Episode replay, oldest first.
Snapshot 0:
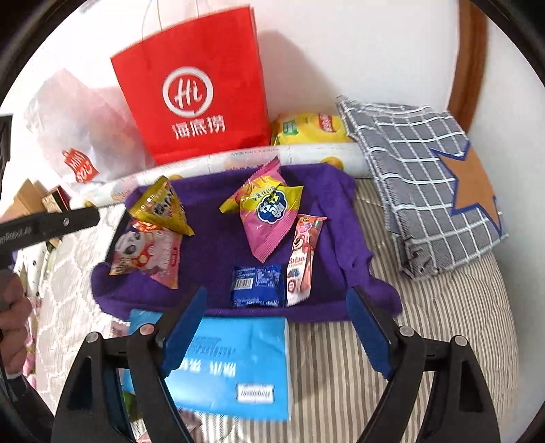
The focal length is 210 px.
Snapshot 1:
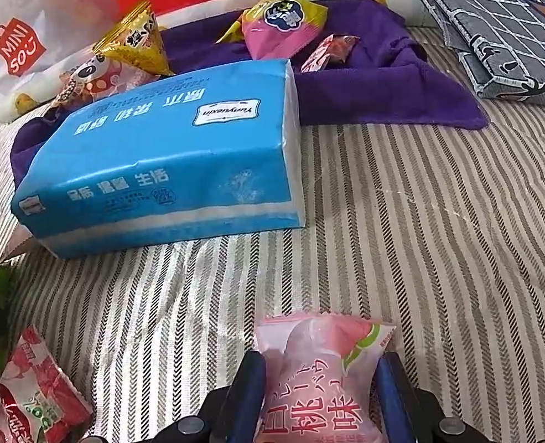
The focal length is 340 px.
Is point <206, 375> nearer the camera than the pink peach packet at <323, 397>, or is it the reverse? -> the pink peach packet at <323, 397>
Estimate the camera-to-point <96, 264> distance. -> 0.183 m
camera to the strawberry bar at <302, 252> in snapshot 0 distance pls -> 0.218 m
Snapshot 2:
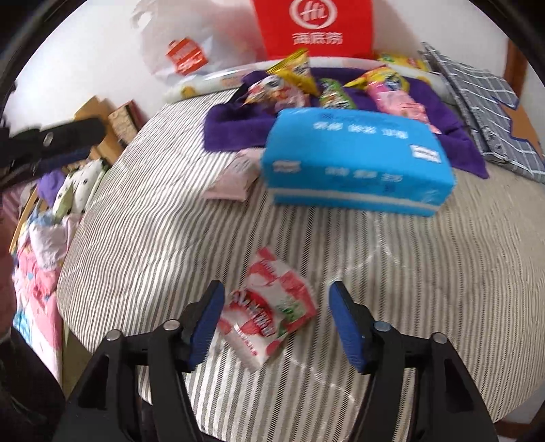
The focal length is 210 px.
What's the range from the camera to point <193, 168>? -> 0.254 m
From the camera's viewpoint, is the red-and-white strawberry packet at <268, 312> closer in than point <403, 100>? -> yep
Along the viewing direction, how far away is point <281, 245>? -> 0.176 m
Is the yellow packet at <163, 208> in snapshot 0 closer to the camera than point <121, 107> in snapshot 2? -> yep
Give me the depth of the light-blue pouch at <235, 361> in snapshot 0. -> 0.133 m
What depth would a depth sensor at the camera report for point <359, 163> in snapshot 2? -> 0.133 m
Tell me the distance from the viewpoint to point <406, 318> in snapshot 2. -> 0.127 m
